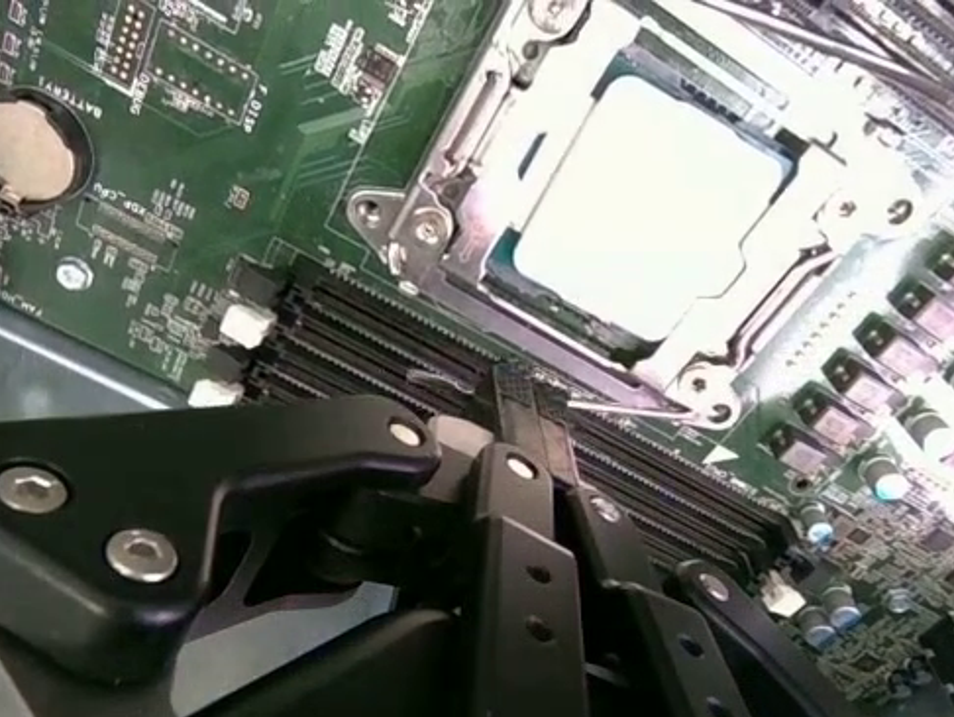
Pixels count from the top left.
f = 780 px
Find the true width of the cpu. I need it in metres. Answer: 0.04
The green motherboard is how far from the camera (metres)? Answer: 0.16
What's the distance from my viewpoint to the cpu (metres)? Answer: 0.15
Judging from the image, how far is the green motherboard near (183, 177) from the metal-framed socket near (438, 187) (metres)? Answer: 0.05
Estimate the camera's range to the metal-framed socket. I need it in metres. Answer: 0.16
